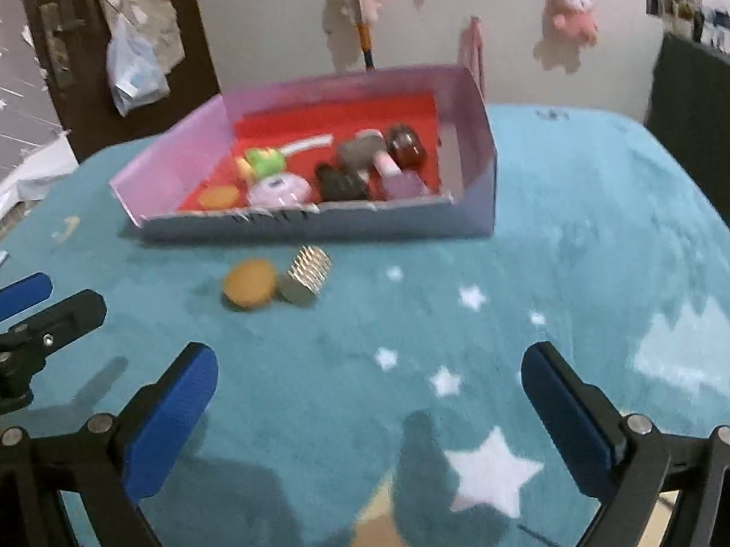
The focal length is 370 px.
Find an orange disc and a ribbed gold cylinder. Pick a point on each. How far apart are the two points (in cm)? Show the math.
Orange disc: pixel (250, 284), depth ≈ 22.7 cm
Ribbed gold cylinder: pixel (307, 283), depth ≈ 21.5 cm
Offset in the image plane ≈ 3.9 cm
Depth offset = 22.7 − 21.5 = 1.2 cm
Total distance = √(offset in the image plane² + depth offset²) = √(3.9² + 1.2²) = 4.1 cm
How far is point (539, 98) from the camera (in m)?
1.233
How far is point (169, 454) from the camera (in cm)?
7.2
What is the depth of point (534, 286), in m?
0.210
